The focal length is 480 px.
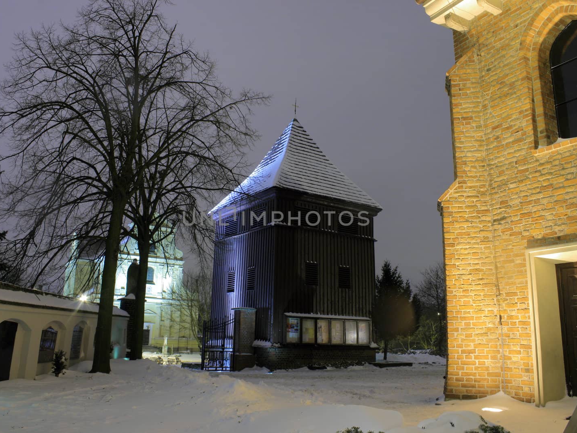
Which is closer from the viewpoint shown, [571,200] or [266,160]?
[571,200]

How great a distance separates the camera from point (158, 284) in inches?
2116

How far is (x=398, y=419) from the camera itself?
5.69m

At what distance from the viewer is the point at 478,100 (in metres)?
9.06

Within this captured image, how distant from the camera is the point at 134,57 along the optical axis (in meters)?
15.8

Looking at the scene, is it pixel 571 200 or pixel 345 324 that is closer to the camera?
pixel 571 200

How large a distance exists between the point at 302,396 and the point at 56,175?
30.5ft

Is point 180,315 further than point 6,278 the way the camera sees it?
Yes

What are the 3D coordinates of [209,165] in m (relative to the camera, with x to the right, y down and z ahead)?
(-2.62, -1.70, 15.80)

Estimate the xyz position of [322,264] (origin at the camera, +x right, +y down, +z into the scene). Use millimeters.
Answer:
(1734, 2499, 24734)

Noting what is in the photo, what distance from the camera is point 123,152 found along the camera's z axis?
1601 centimetres

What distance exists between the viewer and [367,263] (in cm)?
2660

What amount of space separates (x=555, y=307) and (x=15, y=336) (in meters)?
11.4

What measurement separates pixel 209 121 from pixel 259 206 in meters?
9.29

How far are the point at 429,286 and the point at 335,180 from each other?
1208 inches

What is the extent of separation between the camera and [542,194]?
7745 mm

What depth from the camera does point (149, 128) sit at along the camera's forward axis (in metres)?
15.9

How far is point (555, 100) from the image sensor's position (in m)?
8.45

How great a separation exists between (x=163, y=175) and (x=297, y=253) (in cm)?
920

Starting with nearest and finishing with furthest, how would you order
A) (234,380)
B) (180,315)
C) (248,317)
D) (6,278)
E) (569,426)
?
(569,426) < (234,380) < (6,278) < (248,317) < (180,315)

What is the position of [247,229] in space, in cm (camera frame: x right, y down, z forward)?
(-220, 69, 2541)

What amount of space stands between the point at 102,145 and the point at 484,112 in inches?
419

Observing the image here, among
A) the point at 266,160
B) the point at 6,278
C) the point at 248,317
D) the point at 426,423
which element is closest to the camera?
the point at 426,423
